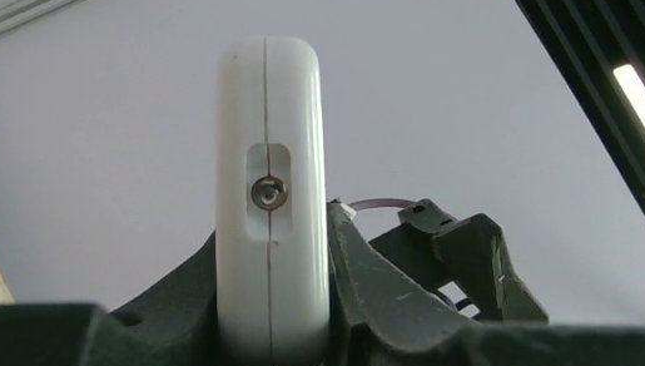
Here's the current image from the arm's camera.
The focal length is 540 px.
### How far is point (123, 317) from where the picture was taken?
2.9in.

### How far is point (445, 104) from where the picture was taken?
36.0in.

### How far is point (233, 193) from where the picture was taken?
3.2in.

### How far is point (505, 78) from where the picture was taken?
36.8in.

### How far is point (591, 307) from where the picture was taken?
36.7in.

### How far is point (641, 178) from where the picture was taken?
101.2in.

